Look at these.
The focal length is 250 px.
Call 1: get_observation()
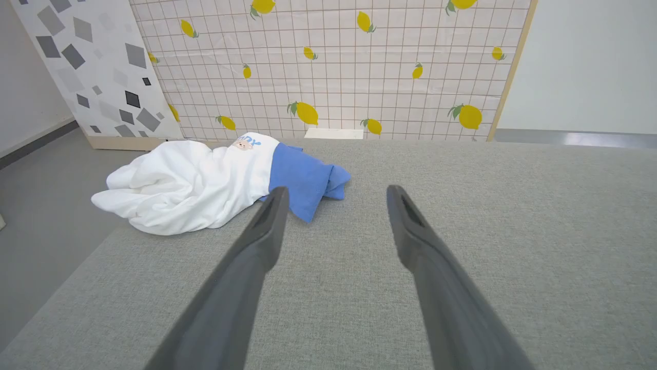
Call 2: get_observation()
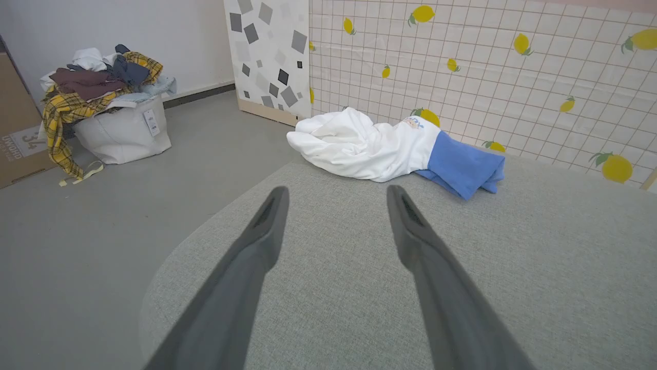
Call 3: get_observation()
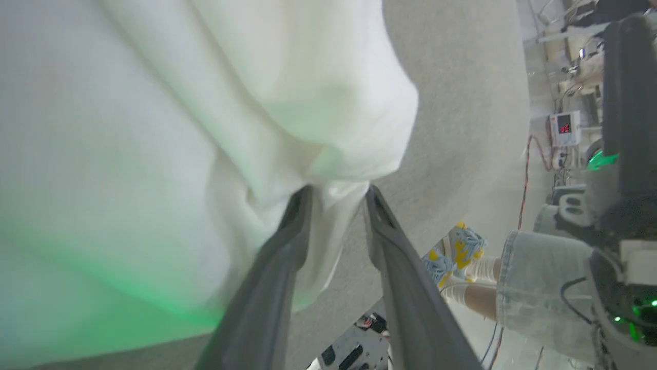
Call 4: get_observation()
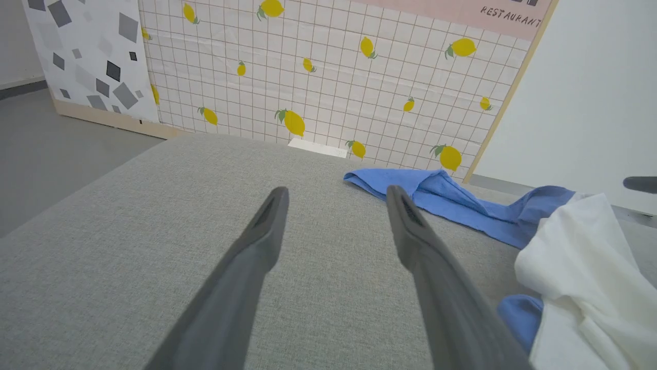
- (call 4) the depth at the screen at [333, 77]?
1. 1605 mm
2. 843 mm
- 2
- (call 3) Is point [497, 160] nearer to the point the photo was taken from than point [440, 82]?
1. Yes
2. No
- 2
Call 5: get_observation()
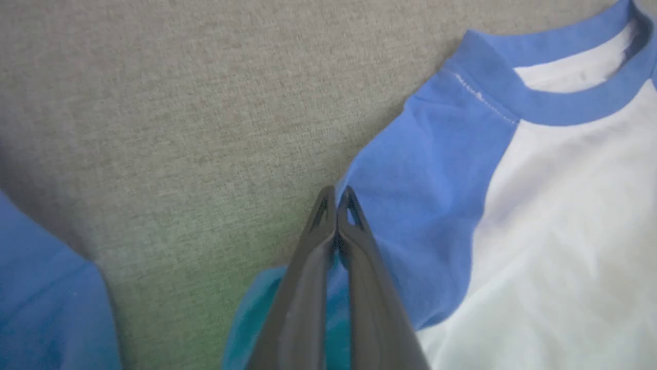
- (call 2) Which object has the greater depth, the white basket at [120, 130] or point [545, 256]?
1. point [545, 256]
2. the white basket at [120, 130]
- 2
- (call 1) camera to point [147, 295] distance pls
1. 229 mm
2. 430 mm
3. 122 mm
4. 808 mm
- 1
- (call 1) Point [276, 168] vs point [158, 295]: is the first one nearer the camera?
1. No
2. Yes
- 1
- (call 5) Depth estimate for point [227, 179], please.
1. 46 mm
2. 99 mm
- 2
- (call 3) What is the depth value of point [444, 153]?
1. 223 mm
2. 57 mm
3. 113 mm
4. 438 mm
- 1
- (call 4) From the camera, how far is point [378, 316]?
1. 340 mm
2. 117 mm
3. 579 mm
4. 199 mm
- 4
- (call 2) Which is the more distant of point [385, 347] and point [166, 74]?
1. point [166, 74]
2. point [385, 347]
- 1
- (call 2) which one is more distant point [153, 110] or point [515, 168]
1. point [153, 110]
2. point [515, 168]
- 1
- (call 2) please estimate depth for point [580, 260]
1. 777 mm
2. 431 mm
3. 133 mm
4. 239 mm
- 4
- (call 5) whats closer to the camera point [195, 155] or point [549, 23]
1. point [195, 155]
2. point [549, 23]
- 1
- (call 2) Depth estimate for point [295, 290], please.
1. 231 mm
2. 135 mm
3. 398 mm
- 1
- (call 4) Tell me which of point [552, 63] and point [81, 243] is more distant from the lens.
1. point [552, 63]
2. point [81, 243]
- 1
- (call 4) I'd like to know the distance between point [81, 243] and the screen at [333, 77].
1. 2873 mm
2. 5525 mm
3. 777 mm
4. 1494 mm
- 3
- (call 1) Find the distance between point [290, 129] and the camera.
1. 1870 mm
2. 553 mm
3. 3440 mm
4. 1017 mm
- 4
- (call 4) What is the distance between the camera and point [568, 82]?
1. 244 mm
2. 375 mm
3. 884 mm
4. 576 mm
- 3
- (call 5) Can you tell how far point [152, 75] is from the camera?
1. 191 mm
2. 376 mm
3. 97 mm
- 3
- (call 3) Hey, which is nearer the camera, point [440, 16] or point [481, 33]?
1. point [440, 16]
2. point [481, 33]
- 1
